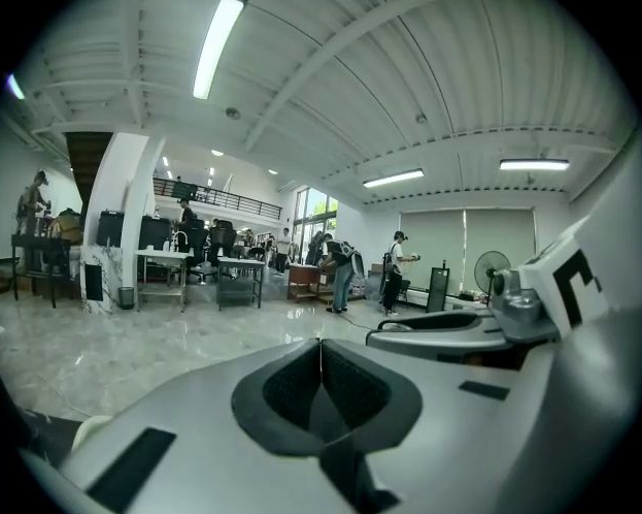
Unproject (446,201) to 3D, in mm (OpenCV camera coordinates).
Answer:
(3377, -1500, 3415)

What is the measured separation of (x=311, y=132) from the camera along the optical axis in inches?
87.47

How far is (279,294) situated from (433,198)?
4829mm

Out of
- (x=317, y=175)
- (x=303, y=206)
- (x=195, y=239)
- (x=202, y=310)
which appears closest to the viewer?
(x=202, y=310)

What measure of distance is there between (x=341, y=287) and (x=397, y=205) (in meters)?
3.264

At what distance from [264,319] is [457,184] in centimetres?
500.0

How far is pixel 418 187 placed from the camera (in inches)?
136.40

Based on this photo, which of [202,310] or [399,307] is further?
[399,307]

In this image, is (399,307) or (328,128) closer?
(328,128)

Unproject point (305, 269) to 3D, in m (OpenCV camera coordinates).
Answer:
(-0.359, 0.300, 3.592)

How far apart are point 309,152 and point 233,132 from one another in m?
1.486

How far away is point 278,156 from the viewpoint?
296.1cm

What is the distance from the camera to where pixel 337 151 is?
266.4 cm

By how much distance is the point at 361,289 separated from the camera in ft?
15.184

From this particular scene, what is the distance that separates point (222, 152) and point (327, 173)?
2359 millimetres

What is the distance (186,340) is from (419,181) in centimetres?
511.3

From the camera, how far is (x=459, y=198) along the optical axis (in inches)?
124.78

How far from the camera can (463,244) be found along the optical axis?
3231mm

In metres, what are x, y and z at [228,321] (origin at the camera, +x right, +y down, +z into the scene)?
(-1.348, 0.934, 1.968)

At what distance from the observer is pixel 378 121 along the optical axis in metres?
1.801

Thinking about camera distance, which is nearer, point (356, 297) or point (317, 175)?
point (317, 175)

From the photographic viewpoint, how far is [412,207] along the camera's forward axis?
4.117 m

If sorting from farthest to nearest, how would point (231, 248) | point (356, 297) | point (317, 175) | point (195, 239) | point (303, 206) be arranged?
point (303, 206) → point (356, 297) → point (317, 175) → point (231, 248) → point (195, 239)
